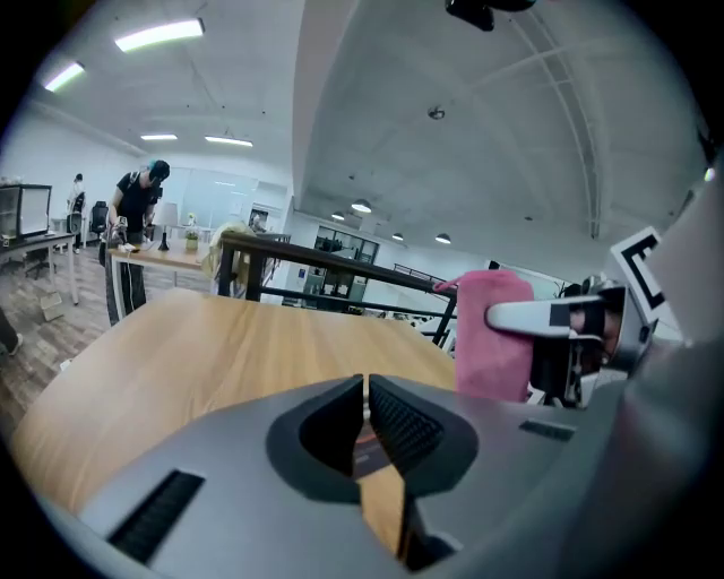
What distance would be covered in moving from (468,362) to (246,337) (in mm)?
525

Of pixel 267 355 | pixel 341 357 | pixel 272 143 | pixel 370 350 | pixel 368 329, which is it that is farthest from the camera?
pixel 272 143

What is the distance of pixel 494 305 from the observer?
0.445 feet

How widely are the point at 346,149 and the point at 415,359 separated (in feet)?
14.94

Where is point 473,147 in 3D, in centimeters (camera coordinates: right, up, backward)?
(196.9, 253.5, -216.9)

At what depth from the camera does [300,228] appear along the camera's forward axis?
20.814 feet

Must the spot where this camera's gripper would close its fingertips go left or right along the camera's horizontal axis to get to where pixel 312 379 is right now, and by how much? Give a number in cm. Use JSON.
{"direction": "left", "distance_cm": 12.7}

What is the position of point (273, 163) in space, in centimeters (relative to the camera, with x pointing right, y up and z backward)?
(-244.8, 348.8, -372.7)

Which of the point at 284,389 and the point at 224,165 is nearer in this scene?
the point at 284,389

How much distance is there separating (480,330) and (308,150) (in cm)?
269.3

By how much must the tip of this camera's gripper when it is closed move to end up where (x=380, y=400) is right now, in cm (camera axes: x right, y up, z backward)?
(0.3, -1.3, 1.8)

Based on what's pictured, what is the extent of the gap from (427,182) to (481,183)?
1.35m

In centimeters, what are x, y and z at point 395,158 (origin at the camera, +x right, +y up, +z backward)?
(75.5, 300.9, -329.7)

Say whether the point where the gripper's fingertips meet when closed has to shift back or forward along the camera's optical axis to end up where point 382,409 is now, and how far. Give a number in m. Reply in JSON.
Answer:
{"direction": "back", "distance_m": 0.022}

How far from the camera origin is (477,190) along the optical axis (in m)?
3.32

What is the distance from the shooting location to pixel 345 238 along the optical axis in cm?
697.9

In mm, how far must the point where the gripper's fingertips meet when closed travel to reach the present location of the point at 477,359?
97

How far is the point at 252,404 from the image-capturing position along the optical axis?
0.07 m

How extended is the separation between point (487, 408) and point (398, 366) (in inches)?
20.06

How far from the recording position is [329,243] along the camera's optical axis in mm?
6853

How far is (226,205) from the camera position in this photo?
365.4cm

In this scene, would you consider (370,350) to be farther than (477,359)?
Yes

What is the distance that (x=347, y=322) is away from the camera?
2.438ft

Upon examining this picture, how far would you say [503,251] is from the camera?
4390 millimetres

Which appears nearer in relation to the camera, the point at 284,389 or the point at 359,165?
the point at 284,389

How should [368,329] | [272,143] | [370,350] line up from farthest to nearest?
1. [272,143]
2. [368,329]
3. [370,350]

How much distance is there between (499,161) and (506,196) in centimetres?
122.0
